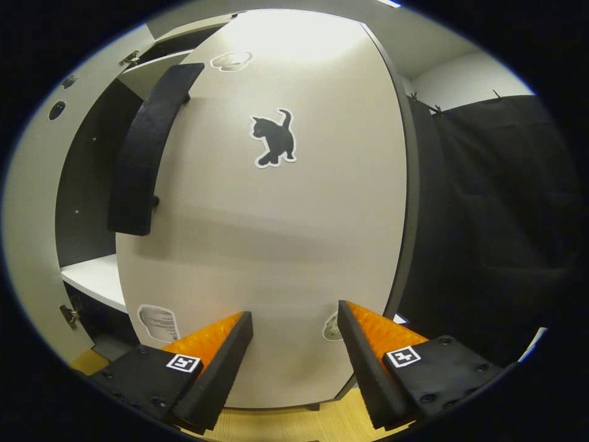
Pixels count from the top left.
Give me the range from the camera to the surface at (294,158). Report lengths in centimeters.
14.3 cm
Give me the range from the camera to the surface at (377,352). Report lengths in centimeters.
6.9 cm
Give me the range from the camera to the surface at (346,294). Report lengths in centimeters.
15.4 cm
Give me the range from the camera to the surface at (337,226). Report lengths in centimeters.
15.0 cm
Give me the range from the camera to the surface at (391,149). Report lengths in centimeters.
15.6 cm
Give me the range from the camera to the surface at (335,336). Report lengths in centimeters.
15.5 cm
